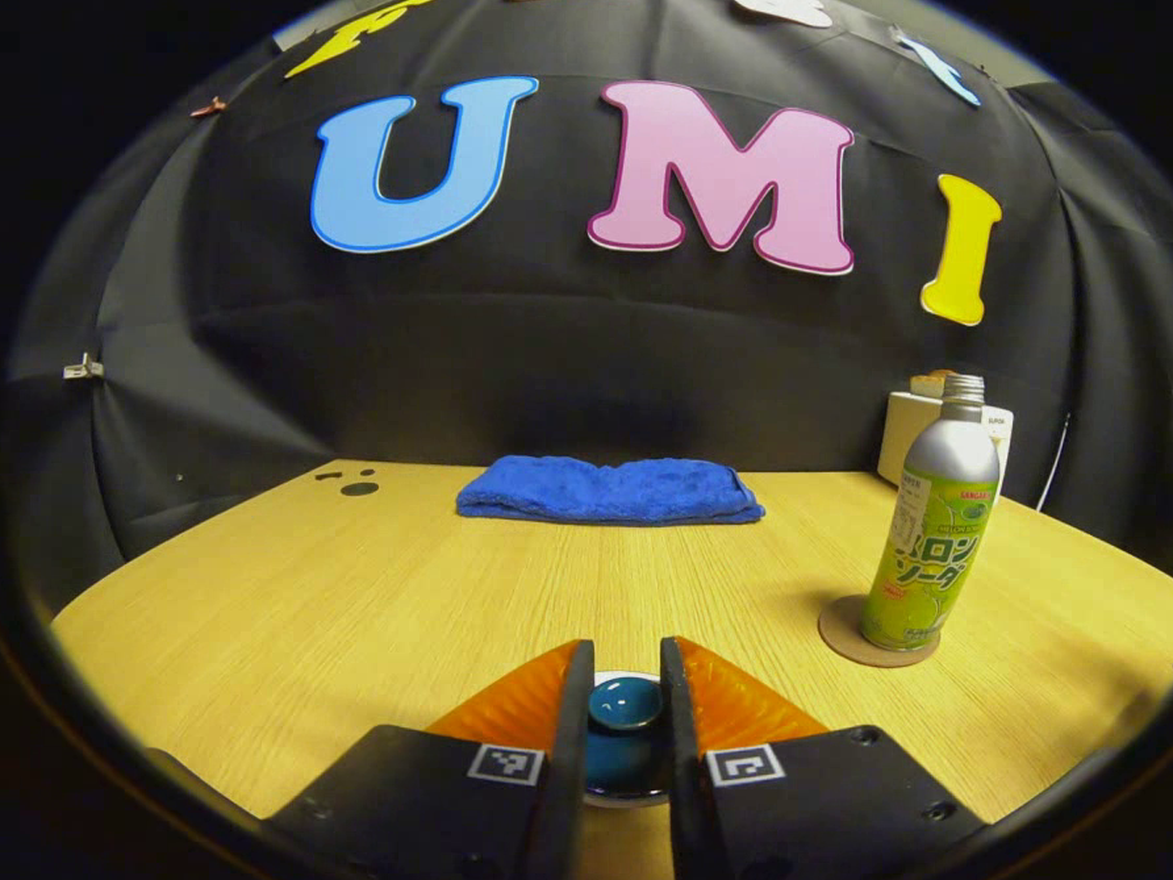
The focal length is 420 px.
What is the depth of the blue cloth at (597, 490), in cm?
52.5
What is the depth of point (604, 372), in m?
0.562
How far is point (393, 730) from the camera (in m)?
0.060
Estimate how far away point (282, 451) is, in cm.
56.6
